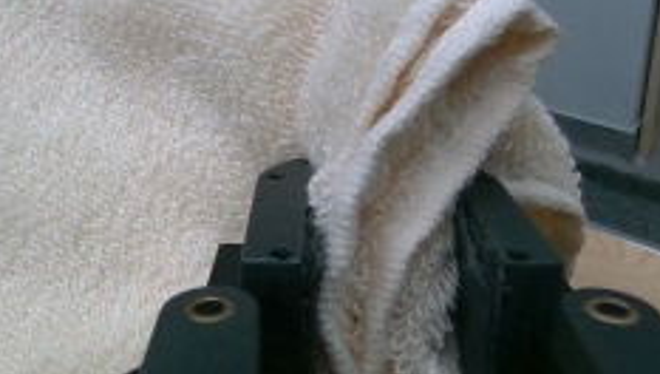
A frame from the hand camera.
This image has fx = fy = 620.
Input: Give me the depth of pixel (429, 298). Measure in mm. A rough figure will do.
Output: Roughly 87 millimeters.
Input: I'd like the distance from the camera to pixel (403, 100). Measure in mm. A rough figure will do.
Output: Pixel (403, 100) sits about 85 millimeters away.
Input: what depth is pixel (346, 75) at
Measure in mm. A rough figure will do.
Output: Depth: 92 millimeters.
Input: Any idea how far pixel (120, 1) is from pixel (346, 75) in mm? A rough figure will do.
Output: The distance is about 55 millimeters.
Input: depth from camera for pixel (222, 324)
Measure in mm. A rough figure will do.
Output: Estimated at 67 millimeters.
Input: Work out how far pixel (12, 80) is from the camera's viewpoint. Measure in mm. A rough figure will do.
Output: It's about 126 millimeters away.
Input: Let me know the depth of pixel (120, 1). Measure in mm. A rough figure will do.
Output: Pixel (120, 1) sits about 119 millimeters away.
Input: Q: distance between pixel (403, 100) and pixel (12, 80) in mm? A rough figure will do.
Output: My estimate is 87 millimeters.
